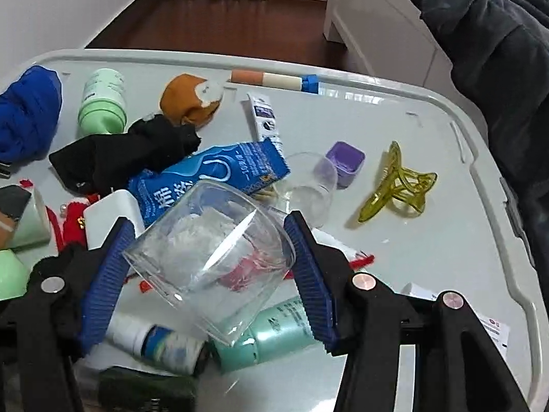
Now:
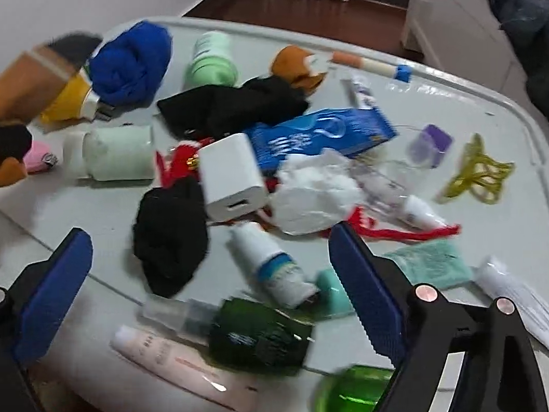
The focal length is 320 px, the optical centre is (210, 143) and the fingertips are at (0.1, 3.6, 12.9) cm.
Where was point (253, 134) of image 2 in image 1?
[138, 186]
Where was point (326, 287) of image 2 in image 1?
[212, 351]
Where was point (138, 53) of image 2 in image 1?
[27, 106]
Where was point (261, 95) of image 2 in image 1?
[144, 141]
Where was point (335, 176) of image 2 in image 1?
[214, 234]
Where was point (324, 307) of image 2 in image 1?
[218, 365]
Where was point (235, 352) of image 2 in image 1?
out of view
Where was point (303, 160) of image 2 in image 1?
[182, 218]
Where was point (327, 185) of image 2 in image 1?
[207, 245]
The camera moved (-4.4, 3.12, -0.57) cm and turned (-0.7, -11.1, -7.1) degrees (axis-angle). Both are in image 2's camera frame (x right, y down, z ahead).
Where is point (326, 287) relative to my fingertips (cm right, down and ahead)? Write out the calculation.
In image 1: (212, 351)
Lens distortion: too large to triangulate
Estimated depth: about 14.8 cm
Right of the camera: about 6.1 cm
Down from the camera: about 7.5 cm
Offset = (right, down, depth) - fingertips = (6.1, 7.5, 14.8) - (0.1, 3.6, 12.9) = (6.0, 3.9, 1.9) cm
Between the fingers? no
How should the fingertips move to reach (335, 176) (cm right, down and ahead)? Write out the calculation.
In image 1: (214, 234)
Lens distortion: too large to triangulate
Estimated depth: about 18.1 cm
Right of the camera: about 7.5 cm
Down from the camera: about 2.0 cm
Offset = (right, down, depth) - fingertips = (7.5, 2.0, 18.1) - (0.1, 3.6, 12.9) = (7.4, -1.6, 5.2) cm
Between the fingers? no
